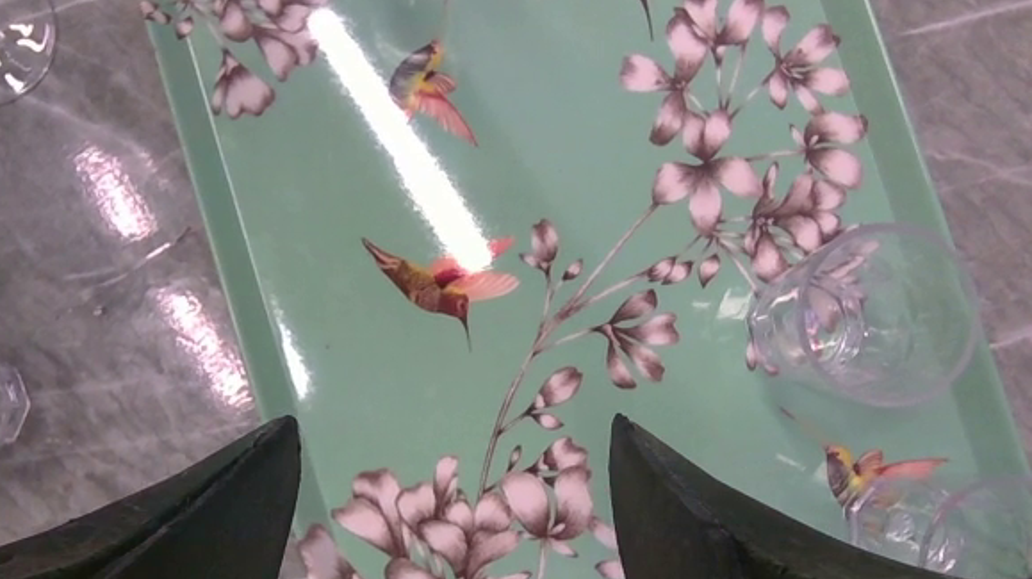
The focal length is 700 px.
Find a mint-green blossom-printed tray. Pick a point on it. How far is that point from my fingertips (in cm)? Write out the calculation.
Where the fingertips would meet: pixel (450, 436), depth ~ 14.9 cm
Mint-green blossom-printed tray: pixel (499, 214), depth ~ 31.8 cm
Ahead = object depth - fingertip depth = 31.8 - 14.9 = 16.9 cm
Right of the fingertips ~ 1.6 cm
Down from the fingertips ~ -7.9 cm
Distance = sqrt(ahead**2 + right**2 + down**2) = sqrt(16.9**2 + 1.6**2 + (-7.9)**2) = 18.7 cm
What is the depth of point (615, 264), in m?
0.316
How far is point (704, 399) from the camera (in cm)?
31.2
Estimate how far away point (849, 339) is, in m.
0.311
